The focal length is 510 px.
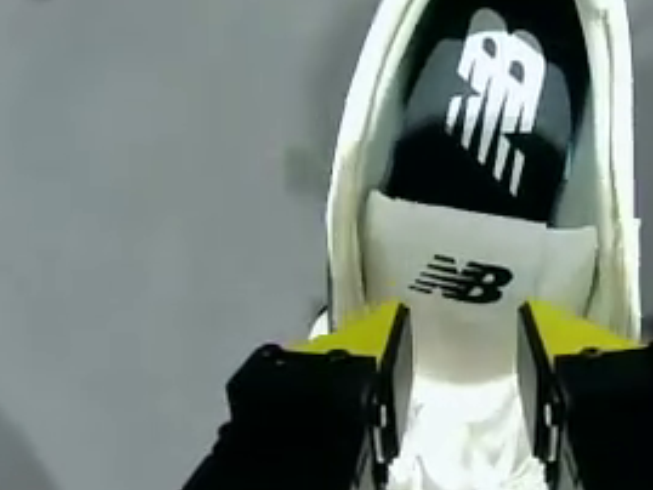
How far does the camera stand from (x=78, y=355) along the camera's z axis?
28.7 cm

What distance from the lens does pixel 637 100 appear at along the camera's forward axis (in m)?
0.182

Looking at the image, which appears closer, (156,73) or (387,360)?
(387,360)

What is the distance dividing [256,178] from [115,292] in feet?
0.360

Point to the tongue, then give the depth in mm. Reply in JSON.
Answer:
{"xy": [469, 277], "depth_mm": 114}

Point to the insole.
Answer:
(498,100)

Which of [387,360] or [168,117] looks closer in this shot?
[387,360]

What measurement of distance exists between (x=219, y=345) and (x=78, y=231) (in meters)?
0.102

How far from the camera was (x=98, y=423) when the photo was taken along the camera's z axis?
293 mm

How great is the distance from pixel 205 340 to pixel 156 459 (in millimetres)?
99

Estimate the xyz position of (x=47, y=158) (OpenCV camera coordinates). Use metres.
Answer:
(-0.168, -0.038, 0.271)

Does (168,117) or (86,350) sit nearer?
(168,117)

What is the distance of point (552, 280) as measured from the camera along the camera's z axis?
10.8 cm

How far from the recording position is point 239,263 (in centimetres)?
24.3

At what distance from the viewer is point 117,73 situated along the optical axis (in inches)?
9.76

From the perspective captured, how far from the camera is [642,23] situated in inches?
6.87

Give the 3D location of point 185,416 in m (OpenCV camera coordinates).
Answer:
(-0.081, 0.097, 0.270)

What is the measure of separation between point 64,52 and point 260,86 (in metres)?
0.133

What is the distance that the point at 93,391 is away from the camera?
28.8 cm
